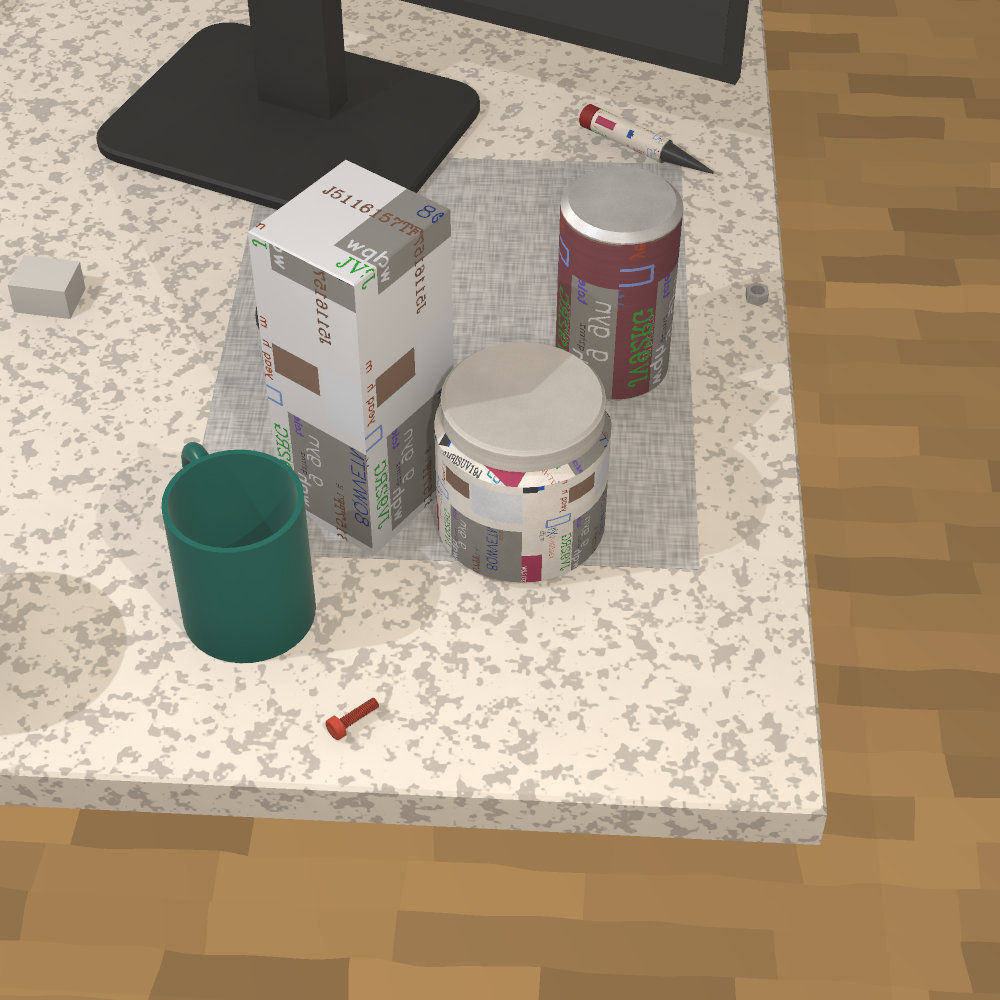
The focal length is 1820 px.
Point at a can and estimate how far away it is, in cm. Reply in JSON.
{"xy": [619, 276], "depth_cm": 97.4}
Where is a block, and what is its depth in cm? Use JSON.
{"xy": [46, 287], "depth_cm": 108.1}
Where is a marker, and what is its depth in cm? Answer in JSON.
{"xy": [637, 138], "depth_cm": 119.8}
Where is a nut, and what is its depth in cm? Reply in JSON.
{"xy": [757, 290], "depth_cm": 111.0}
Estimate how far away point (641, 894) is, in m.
1.593
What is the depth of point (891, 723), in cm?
172.1
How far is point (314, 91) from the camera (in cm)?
120.5
